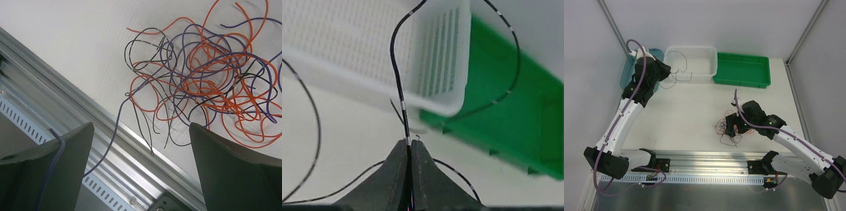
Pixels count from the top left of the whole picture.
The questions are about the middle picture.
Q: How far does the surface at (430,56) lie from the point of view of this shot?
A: roughly 57.3 cm
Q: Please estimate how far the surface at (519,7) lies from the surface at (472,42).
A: roughly 11.9 cm
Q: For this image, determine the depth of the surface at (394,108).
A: roughly 55.1 cm
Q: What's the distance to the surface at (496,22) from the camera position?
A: roughly 70.4 cm
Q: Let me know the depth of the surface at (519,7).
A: roughly 65.3 cm
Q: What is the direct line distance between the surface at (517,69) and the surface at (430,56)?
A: roughly 28.1 cm
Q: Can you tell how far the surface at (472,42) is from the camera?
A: roughly 71.7 cm
